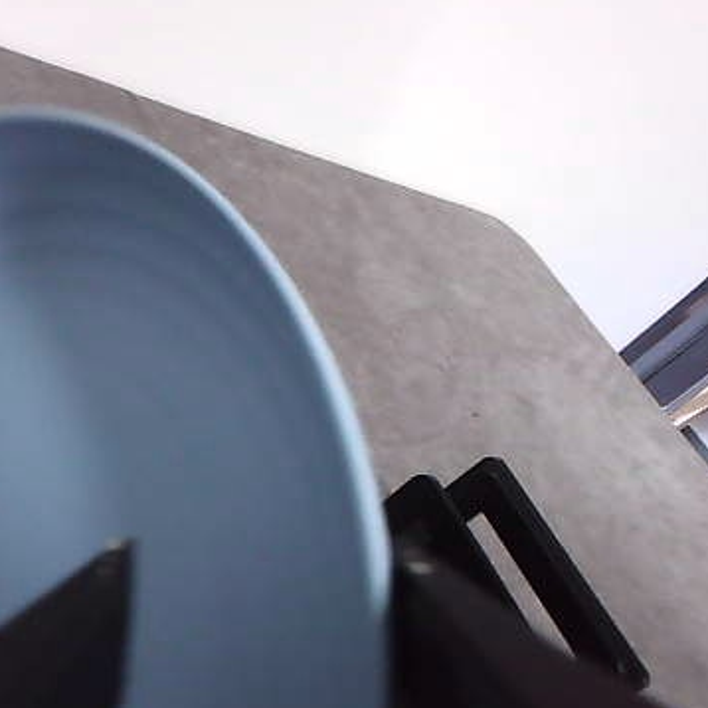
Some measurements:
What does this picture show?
It shows a close-up view from a gripper at the rim of a blue dish over a grey tabletop.

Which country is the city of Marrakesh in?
Morocco

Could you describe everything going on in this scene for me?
A round blue dish fills the left side of the view, with dark gripper fingers reaching in from the bottom edge. It is above a mottled grey surface with an angled corner, and a black frame-like object lies beside it. Beyond the surface is a bright white area, with some darker items at the right edge.

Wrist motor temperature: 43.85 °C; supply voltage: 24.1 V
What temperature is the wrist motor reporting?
43.85 °C

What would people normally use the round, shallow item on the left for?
It is normally used for holding or serving food.

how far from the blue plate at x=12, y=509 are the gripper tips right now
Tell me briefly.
About 3.5 inches straight-line.

